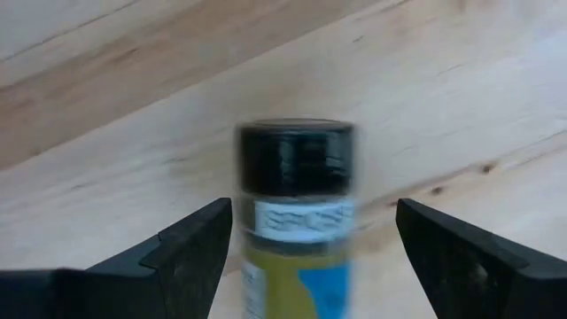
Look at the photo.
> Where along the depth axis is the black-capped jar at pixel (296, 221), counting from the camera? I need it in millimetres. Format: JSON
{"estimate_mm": 89}
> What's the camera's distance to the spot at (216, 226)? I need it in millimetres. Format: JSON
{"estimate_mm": 88}
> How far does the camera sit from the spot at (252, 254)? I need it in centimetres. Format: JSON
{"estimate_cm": 9.7}
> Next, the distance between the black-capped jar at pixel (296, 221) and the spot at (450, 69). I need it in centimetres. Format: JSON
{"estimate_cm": 10.3}
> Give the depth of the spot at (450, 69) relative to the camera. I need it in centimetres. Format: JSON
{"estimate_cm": 13.1}
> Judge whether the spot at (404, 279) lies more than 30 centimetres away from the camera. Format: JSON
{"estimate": false}
